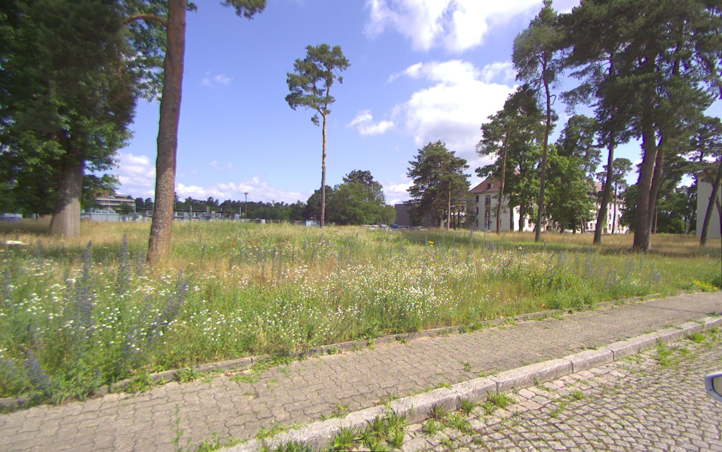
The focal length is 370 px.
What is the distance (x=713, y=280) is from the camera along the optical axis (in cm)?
1031

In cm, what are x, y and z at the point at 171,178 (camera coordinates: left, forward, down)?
(551, 1062, -138)

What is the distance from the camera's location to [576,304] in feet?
21.8

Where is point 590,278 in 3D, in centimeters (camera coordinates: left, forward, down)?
(-476, 778, 100)

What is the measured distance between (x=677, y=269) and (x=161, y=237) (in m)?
15.6

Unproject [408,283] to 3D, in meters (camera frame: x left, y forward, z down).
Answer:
(-0.61, 5.00, 0.71)

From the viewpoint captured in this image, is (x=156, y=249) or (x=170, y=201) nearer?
(x=156, y=249)

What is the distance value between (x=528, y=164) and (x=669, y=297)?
171 feet

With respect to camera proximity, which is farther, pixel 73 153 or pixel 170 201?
pixel 73 153

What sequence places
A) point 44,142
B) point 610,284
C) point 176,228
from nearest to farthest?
point 610,284
point 44,142
point 176,228

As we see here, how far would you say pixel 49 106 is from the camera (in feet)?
31.6

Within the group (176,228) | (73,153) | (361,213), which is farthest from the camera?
(361,213)

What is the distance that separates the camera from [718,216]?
186 feet

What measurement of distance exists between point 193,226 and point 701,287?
26236mm

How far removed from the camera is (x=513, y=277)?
23.6 ft

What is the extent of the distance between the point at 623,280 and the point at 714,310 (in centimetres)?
153

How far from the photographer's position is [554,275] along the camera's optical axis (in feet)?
24.5

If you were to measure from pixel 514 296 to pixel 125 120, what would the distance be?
38.1ft

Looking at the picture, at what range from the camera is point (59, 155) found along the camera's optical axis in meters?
20.3

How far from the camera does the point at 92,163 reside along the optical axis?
22121mm

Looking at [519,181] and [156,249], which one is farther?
[519,181]

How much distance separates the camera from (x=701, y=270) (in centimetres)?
1094

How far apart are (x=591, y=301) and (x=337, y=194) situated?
72908 mm
